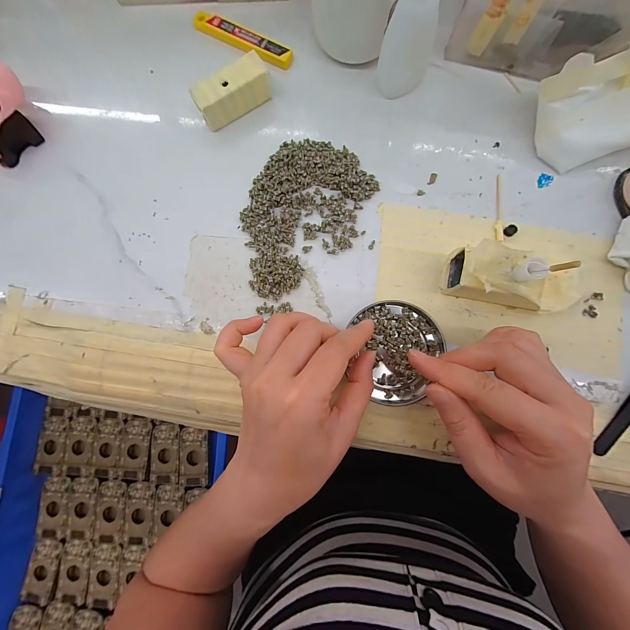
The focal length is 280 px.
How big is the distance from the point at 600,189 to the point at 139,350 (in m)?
0.409

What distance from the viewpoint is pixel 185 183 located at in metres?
0.256

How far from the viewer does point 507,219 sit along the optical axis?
236mm

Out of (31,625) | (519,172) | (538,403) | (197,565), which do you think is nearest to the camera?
(538,403)

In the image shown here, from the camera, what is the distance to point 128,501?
48.4cm

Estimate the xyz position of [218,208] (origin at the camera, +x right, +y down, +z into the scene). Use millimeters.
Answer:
(-86, -94, 250)

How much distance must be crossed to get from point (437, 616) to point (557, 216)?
0.305 metres

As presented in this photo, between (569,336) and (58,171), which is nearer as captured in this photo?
(569,336)

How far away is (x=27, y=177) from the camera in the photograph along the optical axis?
0.870ft

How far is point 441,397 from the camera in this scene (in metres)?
0.166

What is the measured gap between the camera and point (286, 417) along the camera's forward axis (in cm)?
14.6

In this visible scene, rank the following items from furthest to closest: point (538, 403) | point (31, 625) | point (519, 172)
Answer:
point (31, 625)
point (519, 172)
point (538, 403)

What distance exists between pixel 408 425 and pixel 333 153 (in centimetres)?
23.7

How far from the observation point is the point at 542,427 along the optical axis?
0.461ft

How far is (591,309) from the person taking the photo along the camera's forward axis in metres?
0.223

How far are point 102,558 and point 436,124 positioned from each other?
2.553 ft

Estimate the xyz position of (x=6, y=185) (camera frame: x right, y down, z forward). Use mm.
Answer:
(-292, -122, 267)

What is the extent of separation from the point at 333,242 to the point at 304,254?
2.7 cm

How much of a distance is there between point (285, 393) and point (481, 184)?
240 millimetres

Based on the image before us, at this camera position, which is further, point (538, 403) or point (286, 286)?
point (286, 286)

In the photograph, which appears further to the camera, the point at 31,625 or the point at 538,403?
the point at 31,625

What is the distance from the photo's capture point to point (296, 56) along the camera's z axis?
26.1 centimetres

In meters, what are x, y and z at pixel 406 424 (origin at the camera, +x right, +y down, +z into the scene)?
(0.071, 0.085, 0.219)
